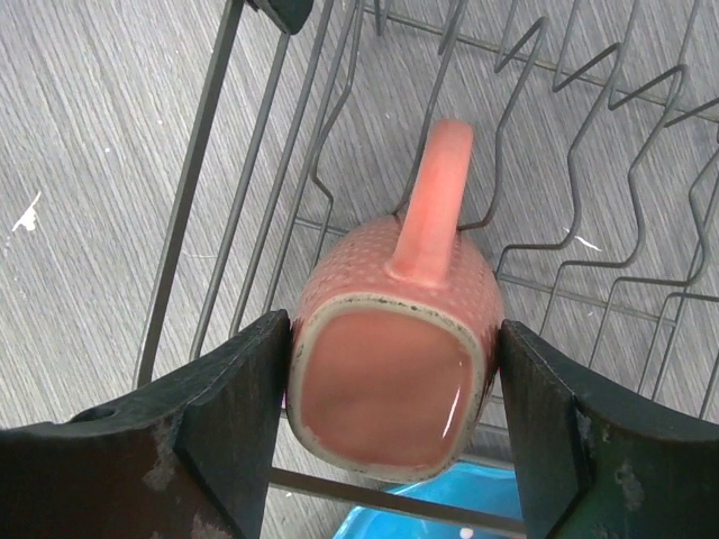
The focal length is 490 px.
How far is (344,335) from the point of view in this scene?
0.12 m

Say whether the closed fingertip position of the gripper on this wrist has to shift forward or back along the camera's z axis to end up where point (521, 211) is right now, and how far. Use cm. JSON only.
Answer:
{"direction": "forward", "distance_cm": 11.3}

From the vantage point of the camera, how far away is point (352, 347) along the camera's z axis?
12.4 centimetres

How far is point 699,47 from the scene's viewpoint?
0.843ft

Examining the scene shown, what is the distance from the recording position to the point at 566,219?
0.26 metres

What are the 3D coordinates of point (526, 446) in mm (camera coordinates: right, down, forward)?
(39, 42, 111)

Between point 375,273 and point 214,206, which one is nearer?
point 375,273

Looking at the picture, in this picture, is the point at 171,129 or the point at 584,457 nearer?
the point at 584,457

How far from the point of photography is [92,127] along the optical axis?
260mm

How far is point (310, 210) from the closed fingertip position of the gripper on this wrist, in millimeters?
128

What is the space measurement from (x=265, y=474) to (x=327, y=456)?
16mm

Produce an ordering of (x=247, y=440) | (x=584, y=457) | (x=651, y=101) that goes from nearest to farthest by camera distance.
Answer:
(x=584, y=457), (x=247, y=440), (x=651, y=101)

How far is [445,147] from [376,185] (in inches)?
4.75

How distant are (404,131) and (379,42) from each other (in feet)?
0.16

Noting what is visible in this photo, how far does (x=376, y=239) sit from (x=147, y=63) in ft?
0.60

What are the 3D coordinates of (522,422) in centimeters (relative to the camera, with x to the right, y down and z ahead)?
(4.0, 3.7, 11.4)

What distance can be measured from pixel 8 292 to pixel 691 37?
1.293ft

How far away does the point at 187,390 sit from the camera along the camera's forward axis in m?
0.09

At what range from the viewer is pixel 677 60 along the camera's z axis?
10.14 inches

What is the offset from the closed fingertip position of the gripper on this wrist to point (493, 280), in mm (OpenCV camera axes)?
(32, -14, 1)

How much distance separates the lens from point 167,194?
26.2 cm

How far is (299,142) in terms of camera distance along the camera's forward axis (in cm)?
26.0

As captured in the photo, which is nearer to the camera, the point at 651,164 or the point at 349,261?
the point at 349,261

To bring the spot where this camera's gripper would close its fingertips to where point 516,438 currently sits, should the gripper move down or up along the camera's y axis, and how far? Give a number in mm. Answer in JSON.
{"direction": "down", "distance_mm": 26}

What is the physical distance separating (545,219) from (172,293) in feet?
0.67

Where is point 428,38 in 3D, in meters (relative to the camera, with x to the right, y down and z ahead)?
(0.037, -0.124, 0.257)

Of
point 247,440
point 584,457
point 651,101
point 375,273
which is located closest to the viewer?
point 584,457
